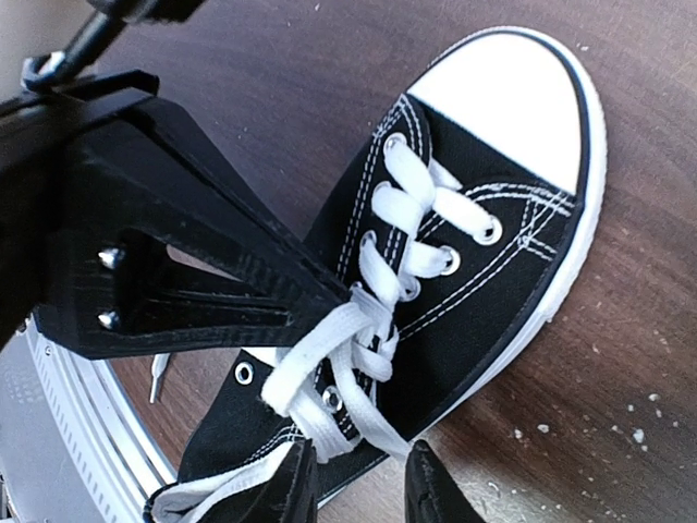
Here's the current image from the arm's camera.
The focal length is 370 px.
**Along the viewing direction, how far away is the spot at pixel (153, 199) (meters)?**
about 0.065 meters

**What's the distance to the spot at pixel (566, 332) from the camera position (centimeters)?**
about 11.9 centimeters

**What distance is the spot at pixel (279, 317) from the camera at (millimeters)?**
about 98 millimeters

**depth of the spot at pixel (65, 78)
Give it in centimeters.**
about 6.3 centimeters

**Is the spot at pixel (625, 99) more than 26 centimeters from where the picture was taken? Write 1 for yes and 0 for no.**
0

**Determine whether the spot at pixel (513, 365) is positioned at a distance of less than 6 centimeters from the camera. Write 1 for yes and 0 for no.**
0

